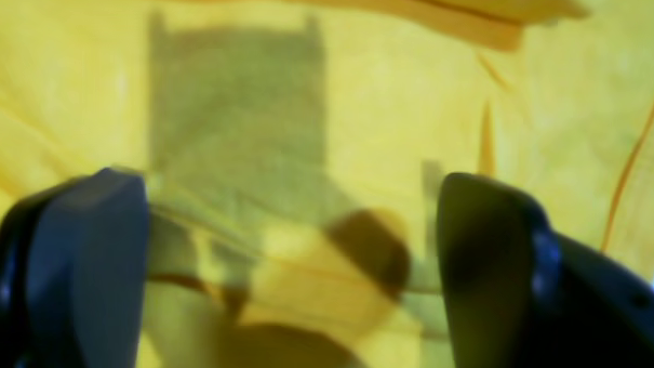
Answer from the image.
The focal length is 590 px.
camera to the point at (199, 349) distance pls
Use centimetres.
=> 12.2
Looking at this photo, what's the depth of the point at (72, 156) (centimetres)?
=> 12.3
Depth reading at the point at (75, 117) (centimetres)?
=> 12.4
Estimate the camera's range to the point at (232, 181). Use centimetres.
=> 13.4
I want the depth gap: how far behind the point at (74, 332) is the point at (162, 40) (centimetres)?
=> 5.6
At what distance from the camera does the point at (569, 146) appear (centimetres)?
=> 17.0
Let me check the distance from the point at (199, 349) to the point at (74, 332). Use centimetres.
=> 4.8
